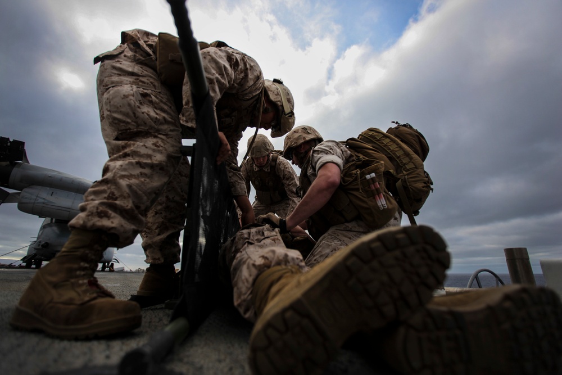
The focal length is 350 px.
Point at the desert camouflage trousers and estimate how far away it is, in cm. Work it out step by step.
Location: (138, 157)
Endpoints: (131, 36), (146, 262)
Size in pixels = √((146 - 131)² + (262 - 36)²) = 226 px
Real size ≈ 73.3 cm
Depth = focal length · real size / size in pixels = 350 · 73.3 / 226 = 113.5 cm
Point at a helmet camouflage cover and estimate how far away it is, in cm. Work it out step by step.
Location: (281, 105)
Endpoints: (276, 78), (285, 134)
Size in pixels = √((285 - 276)² + (134 - 78)²) = 57 px
Real size ≈ 28.9 cm
Depth = focal length · real size / size in pixels = 350 · 28.9 / 57 = 177.5 cm
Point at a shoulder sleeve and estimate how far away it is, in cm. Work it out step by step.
Location: (327, 155)
Endpoints: (311, 158), (343, 152)
Size in pixels = √((343 - 311)² + (158 - 152)²) = 33 px
Real size ≈ 14.6 cm
Depth = focal length · real size / size in pixels = 350 · 14.6 / 33 = 154.8 cm
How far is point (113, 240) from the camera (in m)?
0.998
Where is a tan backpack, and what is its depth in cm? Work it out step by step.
Location: (402, 163)
Endpoints: (377, 128), (423, 203)
Size in pixels = √((423 - 377)² + (203 - 128)²) = 88 px
Real size ≈ 43.8 cm
Depth = focal length · real size / size in pixels = 350 · 43.8 / 88 = 174.2 cm
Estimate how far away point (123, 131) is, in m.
1.120
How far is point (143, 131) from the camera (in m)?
1.129
